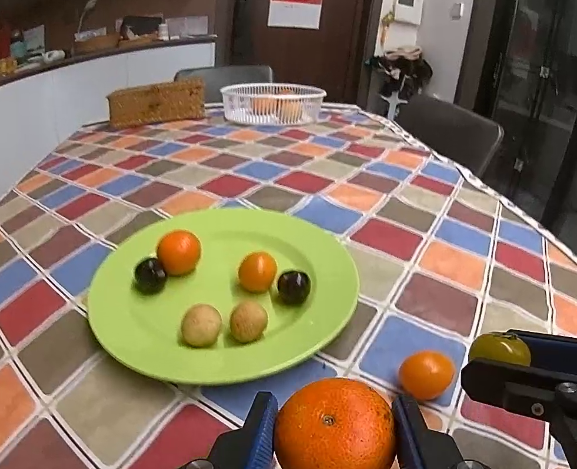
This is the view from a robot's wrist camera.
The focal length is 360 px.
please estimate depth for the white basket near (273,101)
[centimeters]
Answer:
around 76.1 cm
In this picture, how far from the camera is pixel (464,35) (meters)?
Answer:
around 1.581 m
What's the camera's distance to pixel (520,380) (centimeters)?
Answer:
around 10.6 cm
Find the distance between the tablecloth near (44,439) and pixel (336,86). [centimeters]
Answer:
around 252.1 cm
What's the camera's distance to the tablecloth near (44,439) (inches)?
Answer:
around 6.4 in
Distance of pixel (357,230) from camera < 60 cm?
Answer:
yes
